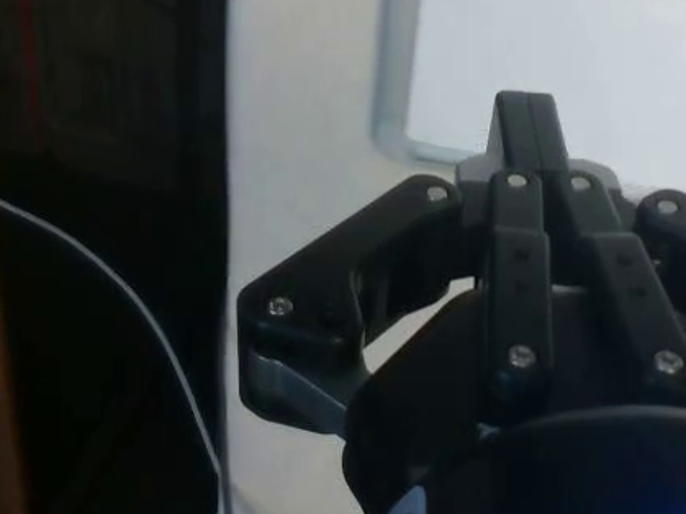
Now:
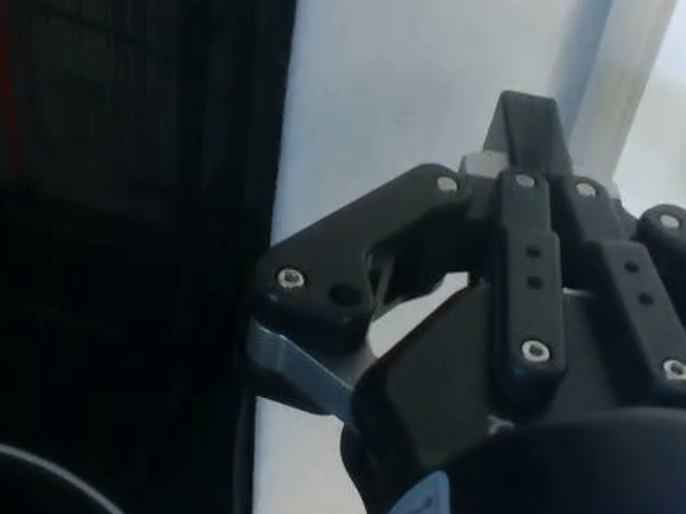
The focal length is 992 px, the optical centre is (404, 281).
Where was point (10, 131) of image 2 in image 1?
[39, 103]
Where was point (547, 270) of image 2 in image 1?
moved
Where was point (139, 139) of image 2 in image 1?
[152, 105]
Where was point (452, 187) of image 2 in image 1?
moved
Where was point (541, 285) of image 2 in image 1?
moved
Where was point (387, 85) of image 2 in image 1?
out of view
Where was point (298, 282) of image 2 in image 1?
moved
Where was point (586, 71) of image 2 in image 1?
out of view
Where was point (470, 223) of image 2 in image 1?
moved
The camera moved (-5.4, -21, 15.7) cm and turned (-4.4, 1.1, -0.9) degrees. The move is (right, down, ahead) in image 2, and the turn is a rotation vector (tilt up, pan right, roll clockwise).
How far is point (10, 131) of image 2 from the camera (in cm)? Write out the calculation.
Match in image 1: (39, 103)
Lens distortion: small
Without the rotation = (39, 103) rotated by (4.4, -1.1, 0.9) degrees = (14, 15)
Shift in y = 15 - 131 = -116 px
Pixels from centre = 15 - 281 = -266 px
Depth = (focal length · move down - pixels from centre · move ahead) / shift = (992 · (-21) - (-266) · 15.7) / (-116) = (-20832 - (-4176.2)) / (-116) = -16655.8 / (-116) = 143.6 cm
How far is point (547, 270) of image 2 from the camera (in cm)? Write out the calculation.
Match in image 1: it moved, so can't triangulate
Estimated depth ≈ 15.6 cm
